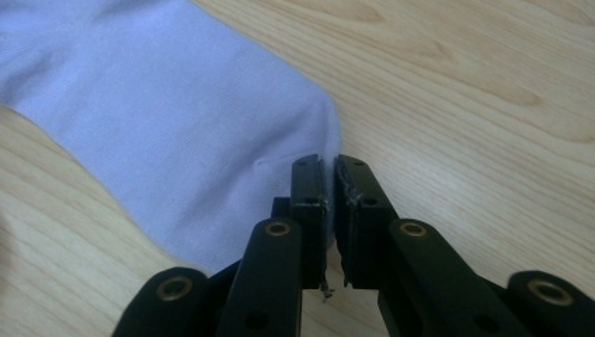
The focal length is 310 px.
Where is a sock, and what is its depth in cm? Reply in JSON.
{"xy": [178, 110], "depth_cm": 11.3}
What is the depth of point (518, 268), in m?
0.124
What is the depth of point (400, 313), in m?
0.064
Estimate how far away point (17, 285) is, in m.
0.108
